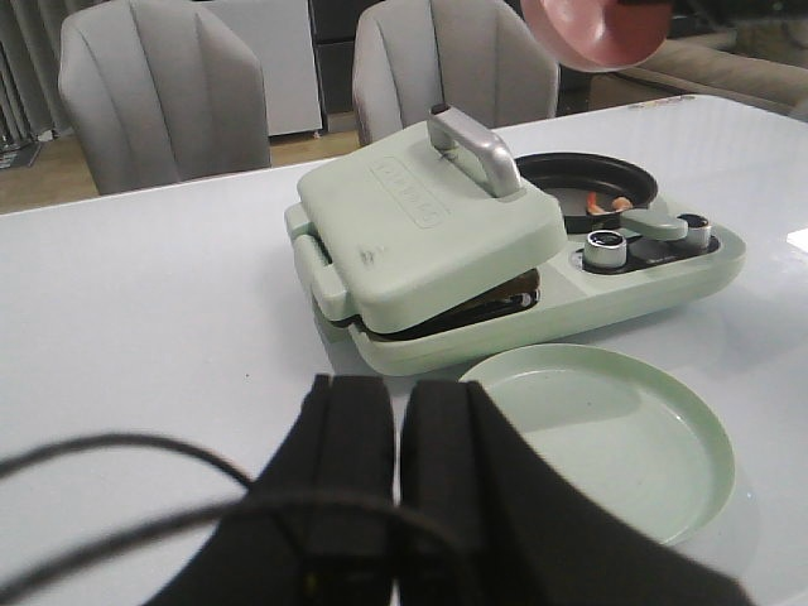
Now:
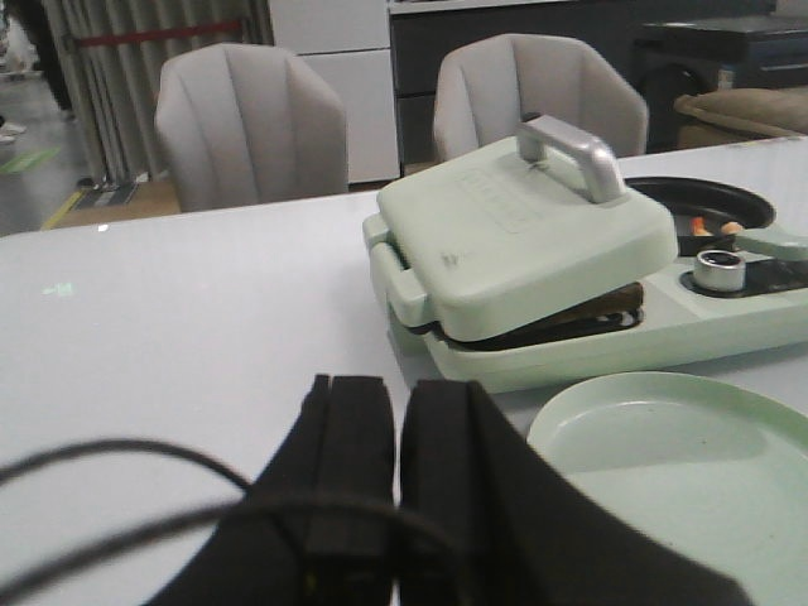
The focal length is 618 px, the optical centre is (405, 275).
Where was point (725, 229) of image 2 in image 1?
[615, 204]
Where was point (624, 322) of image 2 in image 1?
[523, 303]
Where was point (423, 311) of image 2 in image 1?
[344, 306]
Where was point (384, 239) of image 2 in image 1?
[306, 230]
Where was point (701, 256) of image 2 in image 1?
[590, 237]
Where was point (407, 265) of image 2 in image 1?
[328, 259]
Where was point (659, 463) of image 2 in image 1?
[553, 426]
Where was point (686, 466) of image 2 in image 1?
[574, 427]
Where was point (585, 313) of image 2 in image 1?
[489, 299]
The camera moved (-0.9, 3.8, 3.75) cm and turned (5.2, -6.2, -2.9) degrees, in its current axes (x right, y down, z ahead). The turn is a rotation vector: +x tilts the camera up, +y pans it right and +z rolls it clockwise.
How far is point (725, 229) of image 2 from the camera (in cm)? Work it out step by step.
Match in image 1: (615, 204)
Lens distortion: small
With the camera's turn undone = (615, 204) rotated by (-5.2, 6.2, 2.9) degrees = (693, 271)
Disparity in y = 271 - 229 = 42 px
Pixels from centre = 271 - 275 = -4 px
Depth = (focal length * move down - pixels from centre * move ahead) / disparity = (618 * 3.8 - (-4) * 3.75) / 42 = (2348.4 - (-15)) / 42 = 2363.4 / 42 = 56.3 cm
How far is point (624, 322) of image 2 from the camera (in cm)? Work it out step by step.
Match in image 1: (523, 303)
Lens distortion: small
With the camera's turn undone = (523, 303) rotated by (-5.2, 6.2, 2.9) degrees = (592, 369)
Disparity in y = 369 - 322 = 47 px
Pixels from centre = 369 - 275 = 94 px
Depth = (focal length * move down - pixels from centre * move ahead) / disparity = (618 * 3.8 - 94 * 3.75) / 47 = (2348.4 - 352.5) / 47 = 1995.9 / 47 = 42.5 cm
